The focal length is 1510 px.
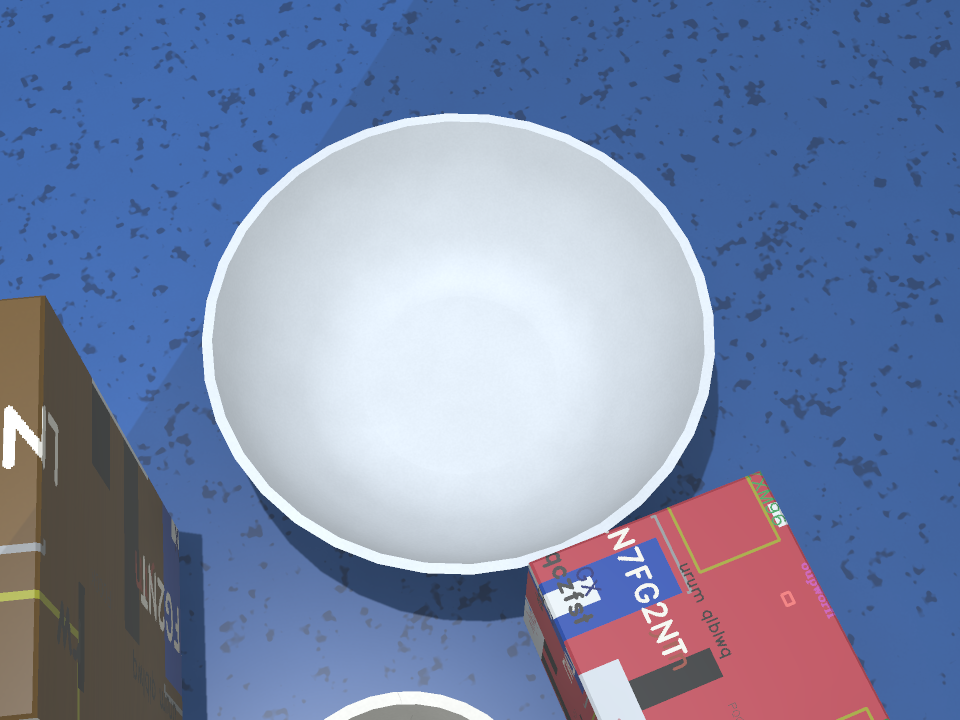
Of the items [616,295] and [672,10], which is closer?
[616,295]

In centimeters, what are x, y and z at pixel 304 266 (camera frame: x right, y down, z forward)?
(-5.6, -3.0, 48.0)

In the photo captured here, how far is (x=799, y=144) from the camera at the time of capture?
1.719ft

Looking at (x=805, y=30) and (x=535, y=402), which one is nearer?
(x=535, y=402)

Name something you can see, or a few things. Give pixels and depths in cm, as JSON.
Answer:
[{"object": "bowl", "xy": [458, 343], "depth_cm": 48.7}]

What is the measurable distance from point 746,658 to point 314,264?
7.37 inches

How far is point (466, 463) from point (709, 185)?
132 mm

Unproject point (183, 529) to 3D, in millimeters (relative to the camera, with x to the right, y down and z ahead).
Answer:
(-91, 52, 465)

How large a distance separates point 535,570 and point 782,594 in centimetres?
6.5

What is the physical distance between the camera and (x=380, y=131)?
474mm

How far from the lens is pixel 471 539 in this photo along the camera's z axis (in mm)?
445

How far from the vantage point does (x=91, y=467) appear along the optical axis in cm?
35.1

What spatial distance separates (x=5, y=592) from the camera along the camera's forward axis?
294 mm

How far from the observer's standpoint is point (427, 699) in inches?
13.87

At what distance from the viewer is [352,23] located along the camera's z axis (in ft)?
1.79

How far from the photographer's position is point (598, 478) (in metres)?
0.45

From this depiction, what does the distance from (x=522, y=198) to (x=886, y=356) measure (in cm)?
12.9

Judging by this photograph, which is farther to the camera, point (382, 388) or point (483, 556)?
point (382, 388)
